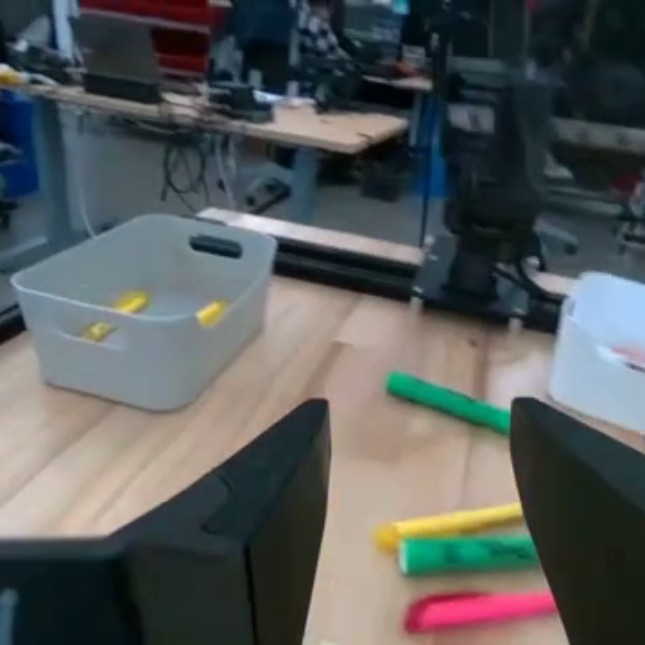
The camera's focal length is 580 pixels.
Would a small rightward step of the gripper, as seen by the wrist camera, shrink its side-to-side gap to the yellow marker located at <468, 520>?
Yes

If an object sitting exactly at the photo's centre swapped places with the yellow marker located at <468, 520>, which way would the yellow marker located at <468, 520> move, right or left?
Left

